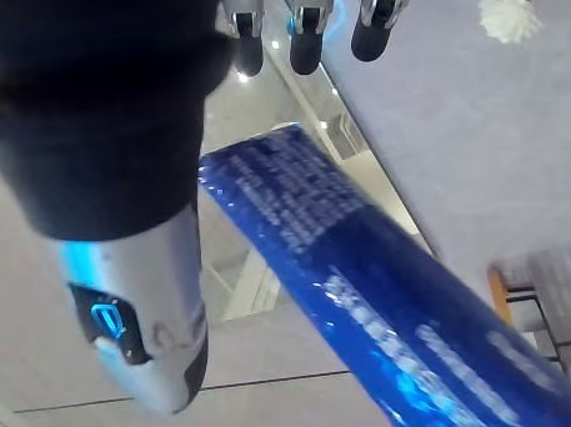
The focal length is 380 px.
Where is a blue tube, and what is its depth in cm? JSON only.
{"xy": [456, 380], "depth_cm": 8.2}
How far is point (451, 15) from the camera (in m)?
0.400
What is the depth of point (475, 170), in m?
0.473
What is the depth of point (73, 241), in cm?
6.6
